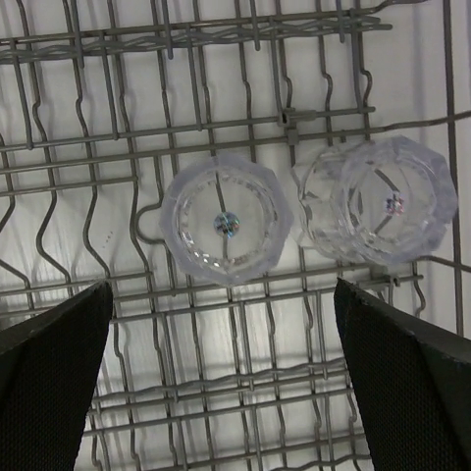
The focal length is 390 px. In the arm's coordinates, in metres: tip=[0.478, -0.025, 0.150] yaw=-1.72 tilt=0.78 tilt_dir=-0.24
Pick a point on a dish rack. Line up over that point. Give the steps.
Dish rack: pixel (61, 112)
Going straight down, the gripper lands at: (214, 269)
Offset right in the image ≈ -0.100 m
Offset up in the image ≈ 0.096 m
Image right, in the arm's axes = (cos(yaw), sin(yaw)) = (cos(-1.72), sin(-1.72)) = (-0.149, -0.989)
Image up, in the arm's axes = (-sin(yaw), cos(yaw)) = (0.989, -0.149)
Move = offset right × image right + offset up × image up = -0.100 × (-0.149, -0.989) + 0.096 × (0.989, -0.149) = (0.110, 0.085) m
New position = tip + move = (0.478, -0.025) + (0.110, 0.085) = (0.588, 0.060) m
Length of the move = √(0.110² + 0.085²) = 0.139 m
Lined up already (within 0.02 m)? 0.139 ≥ 0.02, so no
